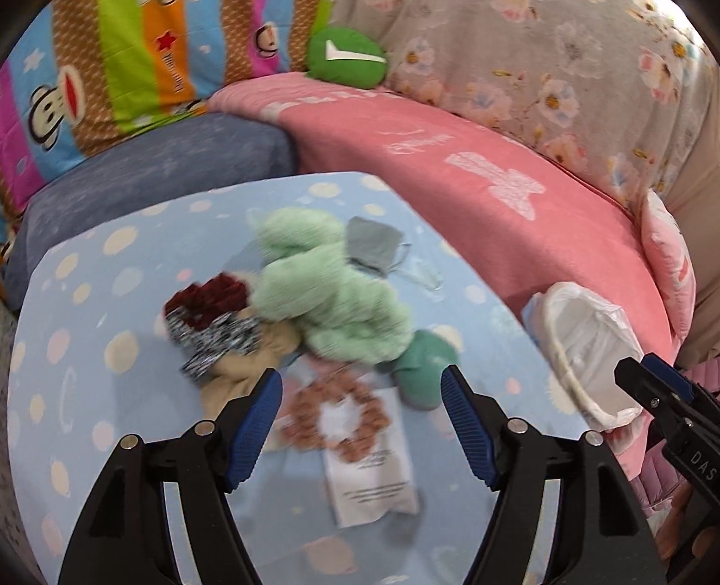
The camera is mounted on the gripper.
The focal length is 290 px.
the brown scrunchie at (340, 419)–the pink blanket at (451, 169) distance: 48.0 centimeters
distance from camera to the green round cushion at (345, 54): 87.4 centimeters
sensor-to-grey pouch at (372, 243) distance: 35.1 centimeters
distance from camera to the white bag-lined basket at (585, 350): 41.4 centimeters
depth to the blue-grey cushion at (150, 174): 44.0 centimeters
